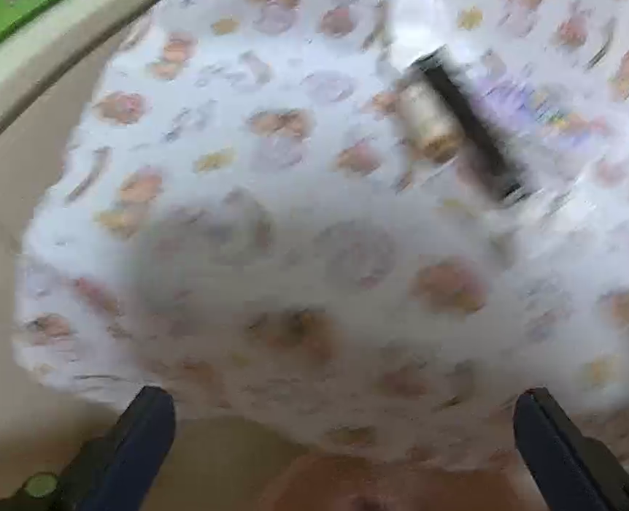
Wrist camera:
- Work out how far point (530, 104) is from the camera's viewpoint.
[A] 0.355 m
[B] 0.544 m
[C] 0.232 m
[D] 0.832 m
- C
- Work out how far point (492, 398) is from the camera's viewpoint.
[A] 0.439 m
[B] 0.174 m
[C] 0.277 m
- B
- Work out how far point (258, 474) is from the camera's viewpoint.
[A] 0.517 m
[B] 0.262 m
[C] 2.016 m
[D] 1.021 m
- A
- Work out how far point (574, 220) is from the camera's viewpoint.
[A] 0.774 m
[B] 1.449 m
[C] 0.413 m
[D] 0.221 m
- D
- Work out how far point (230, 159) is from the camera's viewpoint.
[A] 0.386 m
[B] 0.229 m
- B
